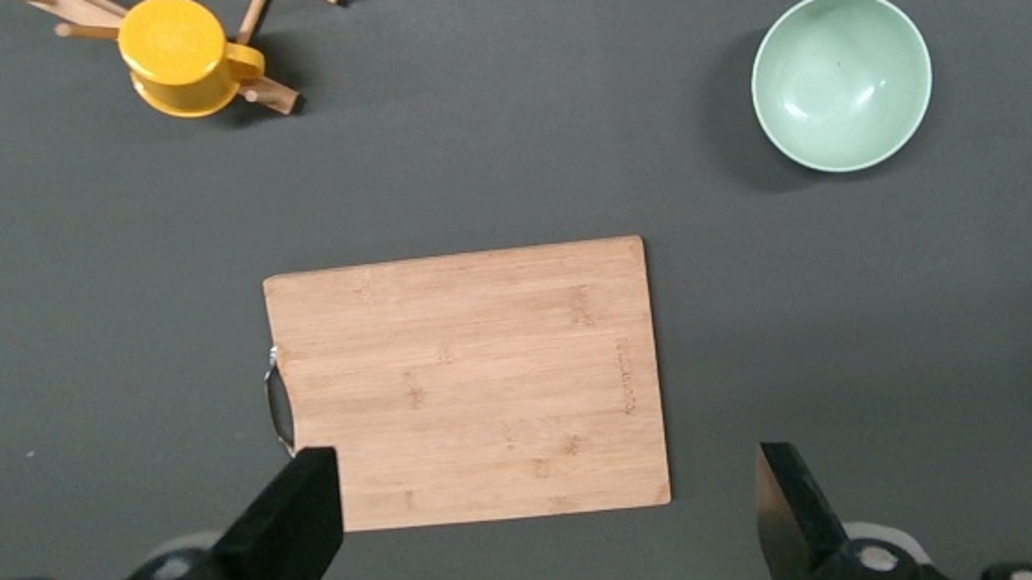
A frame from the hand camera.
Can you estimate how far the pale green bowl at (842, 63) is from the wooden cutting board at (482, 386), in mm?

405 millimeters

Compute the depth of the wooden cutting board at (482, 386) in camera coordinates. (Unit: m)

0.623 meters

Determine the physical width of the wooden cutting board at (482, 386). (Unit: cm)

32.5 centimeters

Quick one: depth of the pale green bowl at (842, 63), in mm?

574 millimeters

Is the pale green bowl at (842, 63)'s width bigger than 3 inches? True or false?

true

